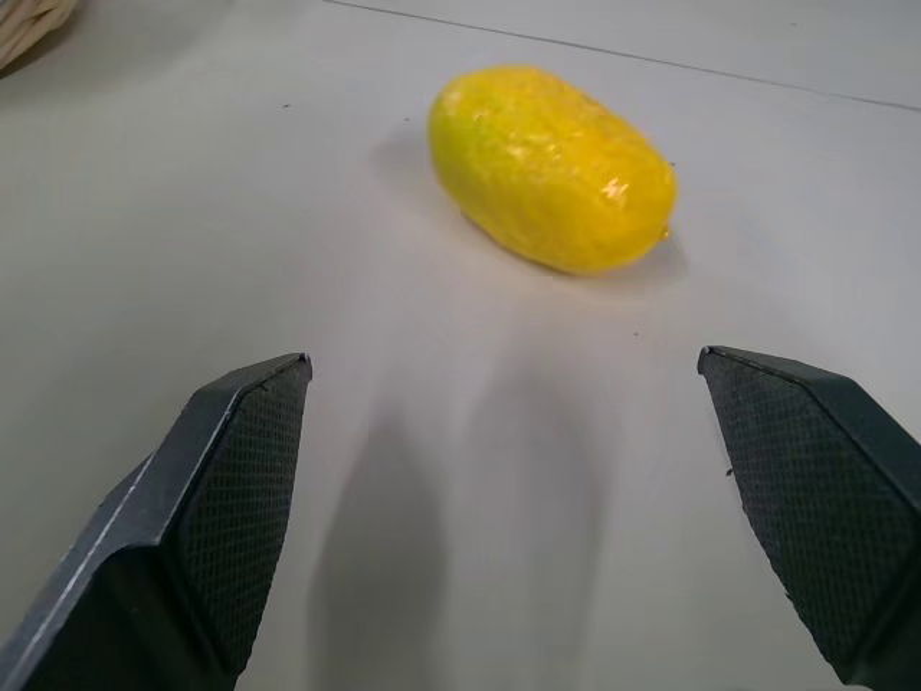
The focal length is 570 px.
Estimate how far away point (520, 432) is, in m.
0.132
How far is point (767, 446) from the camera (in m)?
0.081
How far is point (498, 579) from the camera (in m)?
0.108
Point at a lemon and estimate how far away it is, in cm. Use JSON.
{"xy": [550, 169], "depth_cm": 14.7}
